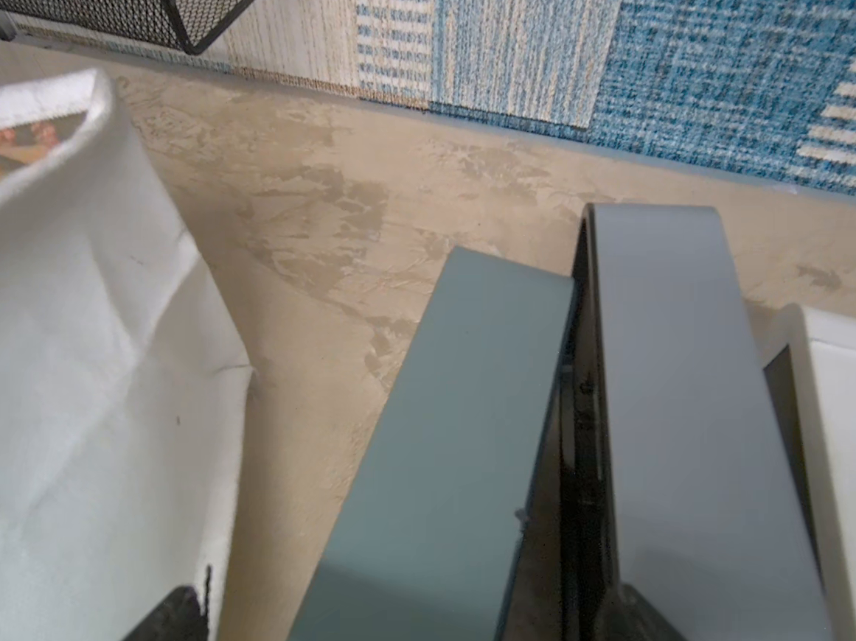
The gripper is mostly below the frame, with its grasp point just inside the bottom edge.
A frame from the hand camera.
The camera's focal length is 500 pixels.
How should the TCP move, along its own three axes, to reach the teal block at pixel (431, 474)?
Right: 0.2 inches, up: 0.2 inches and forward: 1.3 inches
